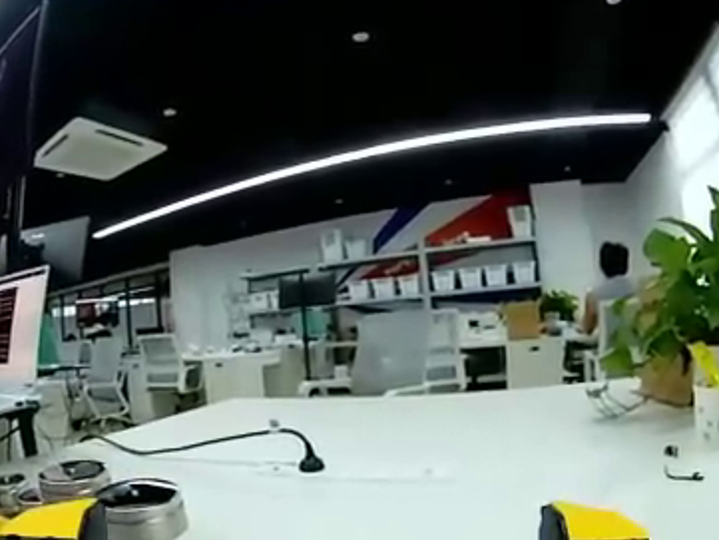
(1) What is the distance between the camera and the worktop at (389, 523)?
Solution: Its depth is about 0.370 meters.
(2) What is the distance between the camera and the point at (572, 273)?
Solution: Its depth is about 4.651 meters.
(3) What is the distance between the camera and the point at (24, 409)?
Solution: Its depth is about 0.510 meters.
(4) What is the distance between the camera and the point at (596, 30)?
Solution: Its depth is about 2.228 meters.
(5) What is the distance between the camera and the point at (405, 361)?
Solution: Its depth is about 1.924 meters.
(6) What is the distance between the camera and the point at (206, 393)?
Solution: Its depth is about 3.526 meters.
